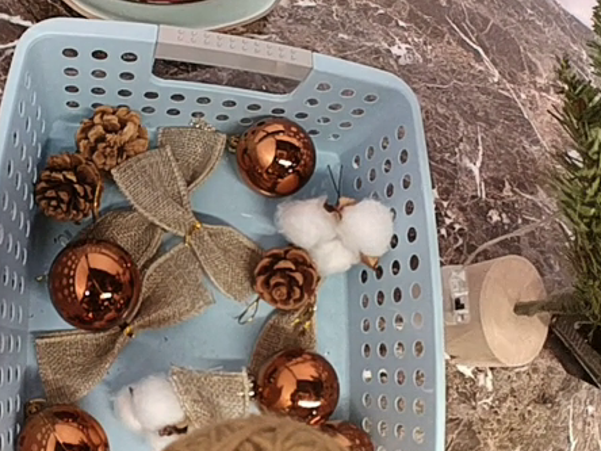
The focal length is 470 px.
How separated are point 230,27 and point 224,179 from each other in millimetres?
107

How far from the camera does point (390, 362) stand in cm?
24.5

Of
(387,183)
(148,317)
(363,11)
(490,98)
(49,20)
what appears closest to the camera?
(49,20)

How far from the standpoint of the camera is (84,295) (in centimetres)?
19.8

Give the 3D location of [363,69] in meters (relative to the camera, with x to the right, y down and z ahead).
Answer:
(0.035, -0.084, 0.242)

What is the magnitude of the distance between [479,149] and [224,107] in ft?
0.79

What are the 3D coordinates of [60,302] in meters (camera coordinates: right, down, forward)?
(-0.112, 0.035, 0.195)

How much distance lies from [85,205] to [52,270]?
4.0cm

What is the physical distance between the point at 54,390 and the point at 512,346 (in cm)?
27.7

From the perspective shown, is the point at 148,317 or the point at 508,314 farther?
the point at 508,314

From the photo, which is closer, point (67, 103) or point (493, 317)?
point (67, 103)

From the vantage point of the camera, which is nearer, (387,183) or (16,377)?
(16,377)

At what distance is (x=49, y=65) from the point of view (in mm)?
197

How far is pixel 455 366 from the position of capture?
320 millimetres

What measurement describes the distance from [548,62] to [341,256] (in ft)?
1.39

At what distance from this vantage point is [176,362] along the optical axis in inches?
9.52

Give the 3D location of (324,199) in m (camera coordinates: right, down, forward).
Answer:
(0.013, -0.014, 0.249)

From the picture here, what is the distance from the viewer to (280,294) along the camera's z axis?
249 millimetres

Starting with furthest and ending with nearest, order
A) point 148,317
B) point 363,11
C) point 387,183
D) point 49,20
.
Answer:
point 363,11, point 387,183, point 148,317, point 49,20

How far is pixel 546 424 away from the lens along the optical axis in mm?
348

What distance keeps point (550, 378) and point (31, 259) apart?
1.353 feet

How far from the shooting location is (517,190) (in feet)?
1.30

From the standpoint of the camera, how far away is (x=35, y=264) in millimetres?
223
